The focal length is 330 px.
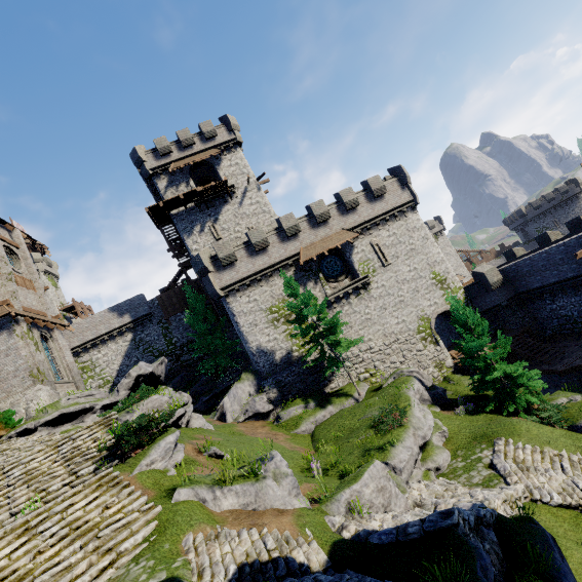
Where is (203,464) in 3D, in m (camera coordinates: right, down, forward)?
(-3.40, 6.76, 12.62)

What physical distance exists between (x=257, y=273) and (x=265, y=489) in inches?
764

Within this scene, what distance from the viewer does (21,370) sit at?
21.1 metres

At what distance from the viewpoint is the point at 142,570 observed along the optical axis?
21.5 ft

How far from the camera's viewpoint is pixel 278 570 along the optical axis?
6.67 metres

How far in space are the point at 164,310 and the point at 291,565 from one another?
3568 cm

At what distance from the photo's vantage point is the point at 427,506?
35.5 feet

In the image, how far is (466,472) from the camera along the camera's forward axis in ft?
46.6

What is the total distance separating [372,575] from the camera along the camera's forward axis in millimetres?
6467

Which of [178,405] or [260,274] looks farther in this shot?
[260,274]

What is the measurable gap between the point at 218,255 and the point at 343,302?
1108cm

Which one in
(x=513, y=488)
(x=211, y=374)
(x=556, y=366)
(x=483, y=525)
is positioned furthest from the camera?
(x=211, y=374)

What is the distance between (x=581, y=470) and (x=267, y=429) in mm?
16120

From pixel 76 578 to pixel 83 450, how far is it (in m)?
6.34

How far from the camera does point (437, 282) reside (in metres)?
29.4

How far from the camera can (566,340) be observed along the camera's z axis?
25.1m

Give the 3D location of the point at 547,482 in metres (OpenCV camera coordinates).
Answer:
(9.96, 7.45, 12.37)

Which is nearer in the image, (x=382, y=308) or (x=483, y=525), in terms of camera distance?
(x=483, y=525)

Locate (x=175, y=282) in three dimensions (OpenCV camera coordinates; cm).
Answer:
(-1461, -100, 4164)

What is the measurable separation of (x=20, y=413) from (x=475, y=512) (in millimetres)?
24239

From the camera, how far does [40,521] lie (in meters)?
8.41

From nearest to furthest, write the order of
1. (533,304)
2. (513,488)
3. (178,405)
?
(513,488), (178,405), (533,304)

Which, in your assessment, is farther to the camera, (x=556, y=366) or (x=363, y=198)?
(x=363, y=198)
